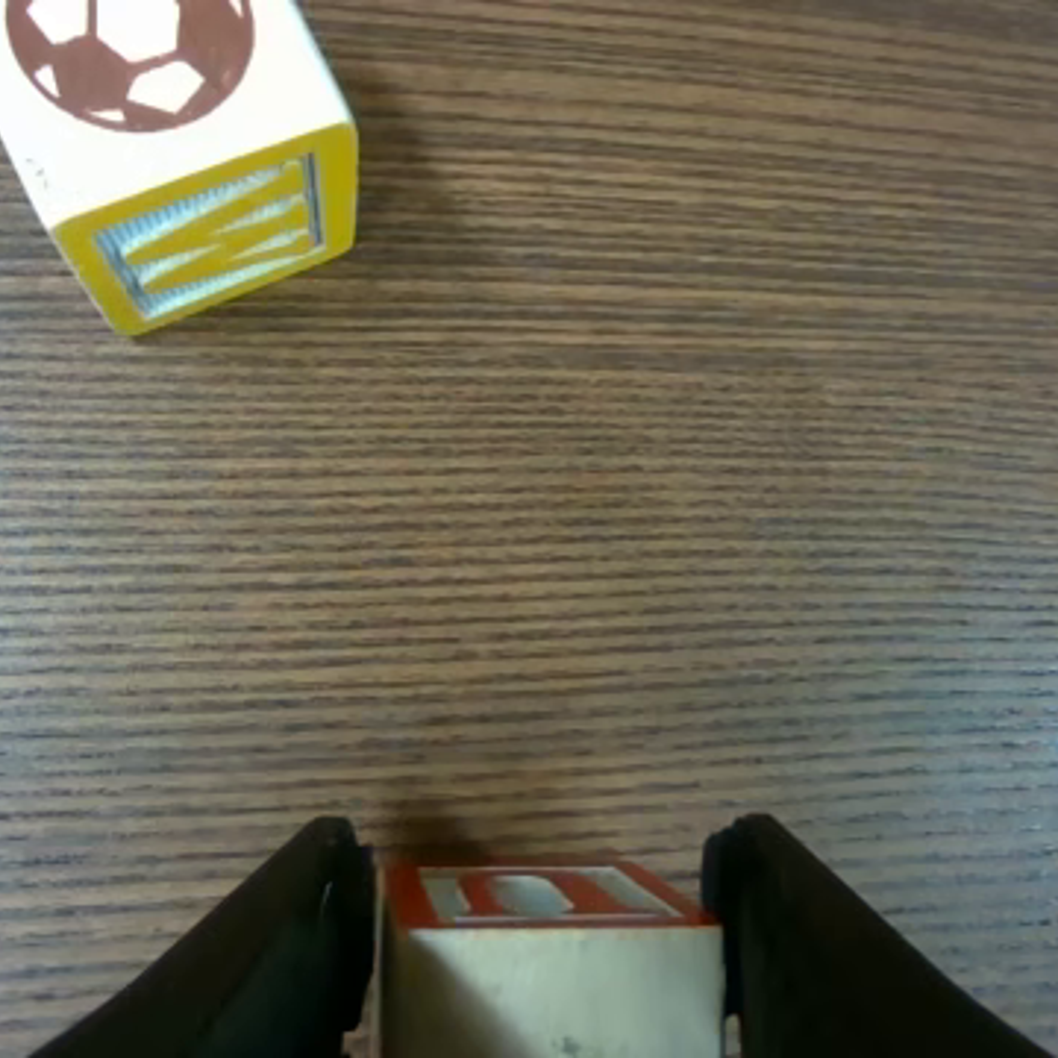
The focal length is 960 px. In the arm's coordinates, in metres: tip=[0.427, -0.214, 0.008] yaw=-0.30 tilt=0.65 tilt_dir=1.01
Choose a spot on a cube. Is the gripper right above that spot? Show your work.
Cube: at (553, 959)
Going straight down, the gripper lands at: (542, 869)
Gap right in the picture ≈ -0.003 m
Gap up in the picture ≈ -0.005 m
Picture right, in the arm's axes = (cos(yaw), sin(yaw)) = (cos(-0.30), sin(-0.30)) = (0.955, -0.296)
Picture up, in the arm's axes = (-sin(yaw), cos(yaw)) = (0.296, 0.955)
Move = gap right · picture right + gap up · picture up = -0.003 · (0.955, -0.296) + (-0.005) · (0.296, 0.955) = (-0.004, -0.004) m
Target = tip + move = (0.427, -0.214) + (-0.004, -0.004) = (0.423, -0.218) m
Length of the move = √((-0.004)² + (-0.004)²) = 0.006 m
Lined up (within 0.02 m)? 0.006 < 0.02, so yes
